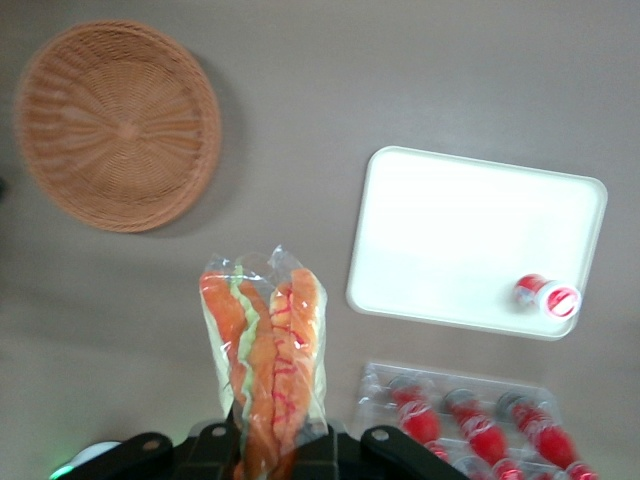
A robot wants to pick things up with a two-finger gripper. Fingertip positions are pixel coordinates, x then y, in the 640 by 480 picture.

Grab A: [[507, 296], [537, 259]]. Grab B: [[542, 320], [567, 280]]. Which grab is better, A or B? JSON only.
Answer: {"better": "B", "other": "misses"}

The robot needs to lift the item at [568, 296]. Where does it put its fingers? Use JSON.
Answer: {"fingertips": [[537, 319], [561, 274]]}

